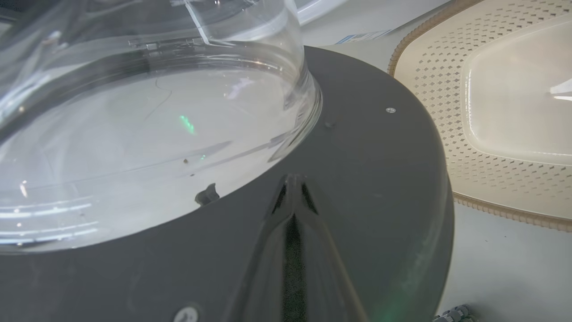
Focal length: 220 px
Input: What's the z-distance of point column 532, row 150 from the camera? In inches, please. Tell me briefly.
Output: Around 10.1 in.
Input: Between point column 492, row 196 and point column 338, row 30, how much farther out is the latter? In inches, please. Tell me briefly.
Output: About 3.1 in.
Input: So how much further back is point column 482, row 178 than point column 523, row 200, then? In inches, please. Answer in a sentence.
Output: It's 1.9 in farther away.
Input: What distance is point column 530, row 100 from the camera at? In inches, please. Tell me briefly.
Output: 9.9 in.
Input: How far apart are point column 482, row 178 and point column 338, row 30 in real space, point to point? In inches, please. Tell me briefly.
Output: Estimated: 12.6 in.
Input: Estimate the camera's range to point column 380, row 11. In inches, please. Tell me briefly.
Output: 11.6 in from the camera.
